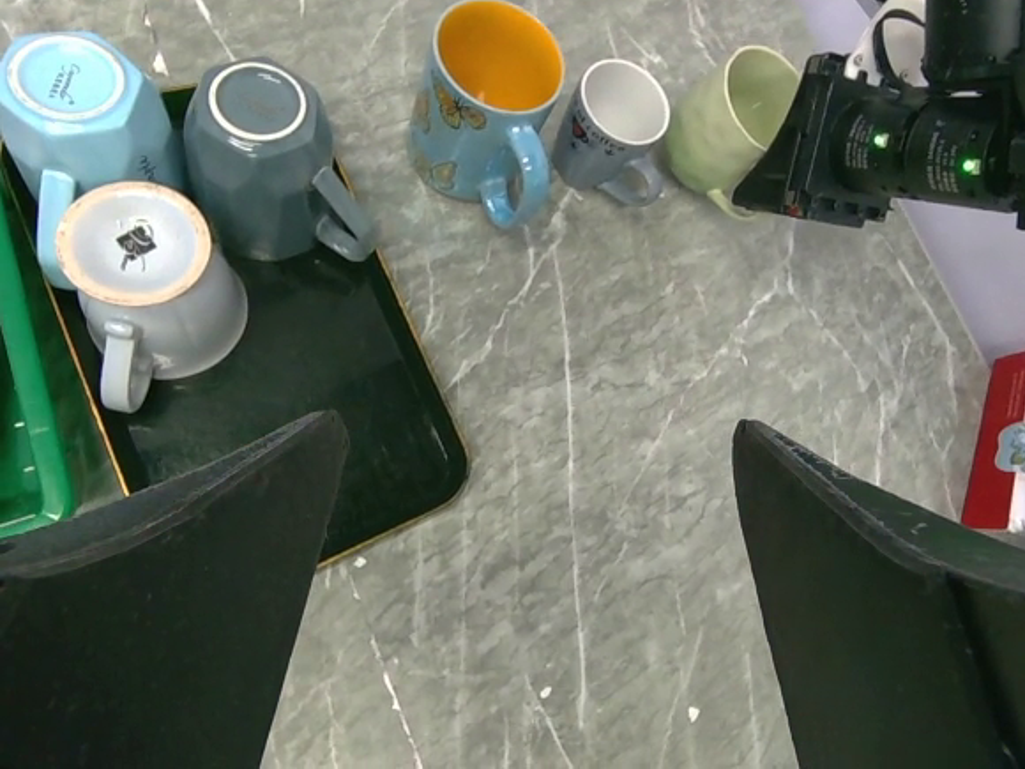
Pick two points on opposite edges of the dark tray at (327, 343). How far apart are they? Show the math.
Real span ~ 18.2 cm
Opposite edges: (123, 478), (420, 347)
Span in the image = sqrt((420 - 123)**2 + (478 - 347)**2) = 325 px
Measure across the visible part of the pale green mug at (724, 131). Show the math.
Real span ~ 11.6 cm
Opposite edges: (704, 194), (752, 46)
Span in the image = sqrt((752 - 704)**2 + (194 - 46)**2) = 156 px
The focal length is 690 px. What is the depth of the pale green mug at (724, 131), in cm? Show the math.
Depth = focal length * real span / span in the image = 690 * 11.6 / 156 = 51.3 cm
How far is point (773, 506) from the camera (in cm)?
12.0
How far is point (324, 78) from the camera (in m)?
0.504
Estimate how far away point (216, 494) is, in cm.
9.7
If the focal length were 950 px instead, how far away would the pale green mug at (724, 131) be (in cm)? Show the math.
Depth = focal length * real span / span in the image = 950 * 11.6 / 156 = 70.6 cm
